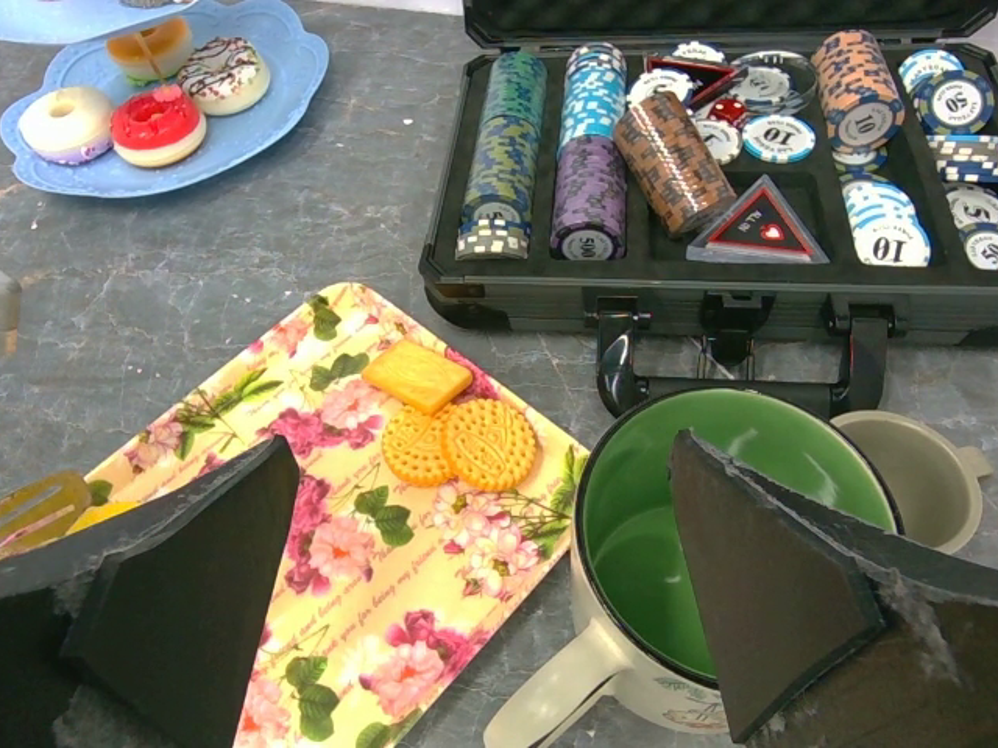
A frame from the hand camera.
Which lateral side of the green-lined mug, as seen in the photo, are the fingertips on?
left
Does the yellow biscuit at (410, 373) fall outside a 10 cm radius around the gripper's fingertips? Write 1 for yes and 0 for no.
1
Can you tell me which way the gripper should slide sideways to avoid the tray at (424, 585)?
right
What horizontal direction, left or right, takes the tray at (424, 585) to the case at (847, 303) in this picture?
right
